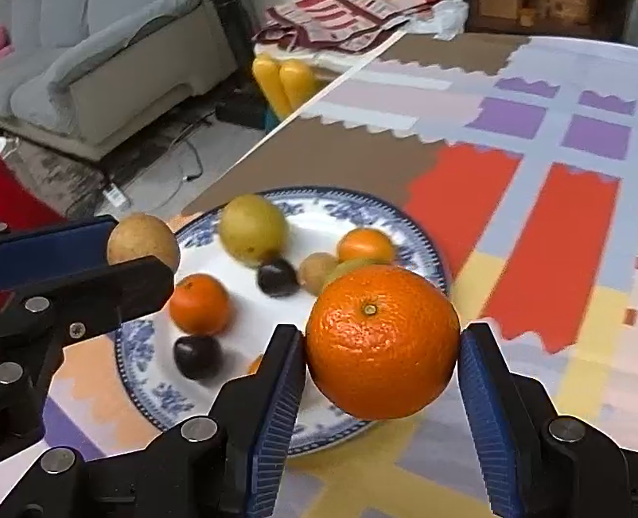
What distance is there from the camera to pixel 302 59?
3.992 feet

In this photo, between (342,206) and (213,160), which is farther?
(213,160)

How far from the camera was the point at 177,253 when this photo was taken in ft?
0.55

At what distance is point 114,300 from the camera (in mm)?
136

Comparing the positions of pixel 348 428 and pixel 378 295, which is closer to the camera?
pixel 378 295

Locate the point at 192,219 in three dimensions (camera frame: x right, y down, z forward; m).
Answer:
(-0.105, -0.031, 0.396)

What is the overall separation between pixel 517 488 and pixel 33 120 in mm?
2284

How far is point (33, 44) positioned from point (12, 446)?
3400 mm

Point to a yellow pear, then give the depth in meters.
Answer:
(253,229), 0.315 meters

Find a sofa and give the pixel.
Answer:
(96, 40)

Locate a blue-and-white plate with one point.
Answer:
[414, 231]

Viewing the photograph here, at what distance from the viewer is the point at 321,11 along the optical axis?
1.35 meters

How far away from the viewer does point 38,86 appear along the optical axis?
1.81 m

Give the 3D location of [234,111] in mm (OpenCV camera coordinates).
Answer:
(-366, -610, 1982)

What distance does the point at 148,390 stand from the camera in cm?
27.1

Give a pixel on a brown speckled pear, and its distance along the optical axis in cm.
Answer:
(144, 245), 15.7 cm

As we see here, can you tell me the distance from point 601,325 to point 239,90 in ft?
6.65

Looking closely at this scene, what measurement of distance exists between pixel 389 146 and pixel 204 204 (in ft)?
0.55

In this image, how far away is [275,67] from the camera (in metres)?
1.22

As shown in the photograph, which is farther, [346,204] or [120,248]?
[346,204]

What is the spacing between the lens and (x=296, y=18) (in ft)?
4.31
